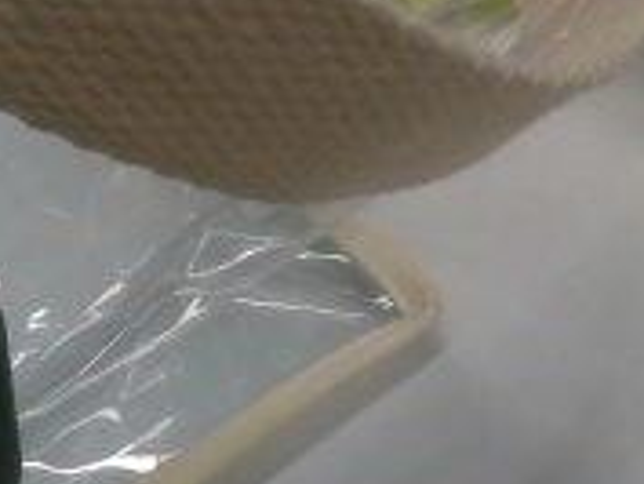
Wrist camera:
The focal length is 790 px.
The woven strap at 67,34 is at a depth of 57 millimetres.
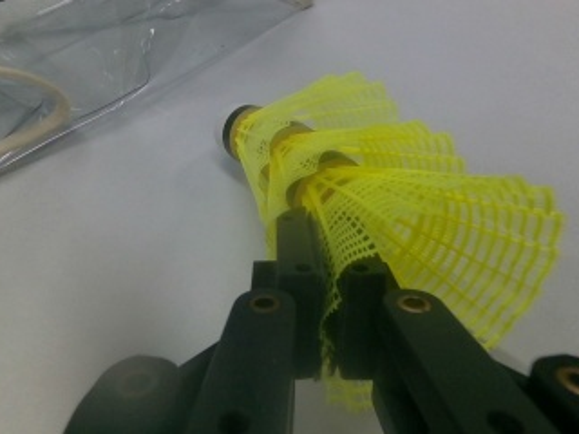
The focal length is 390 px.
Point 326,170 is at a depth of 114 millimetres.
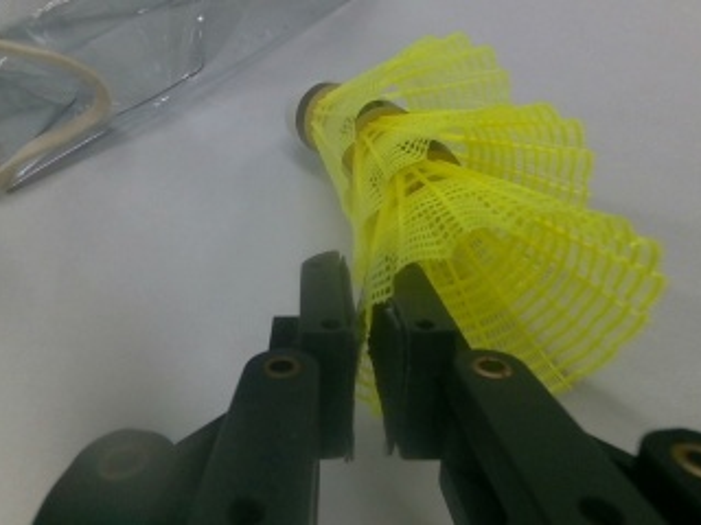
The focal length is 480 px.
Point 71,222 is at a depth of 190 millimetres.
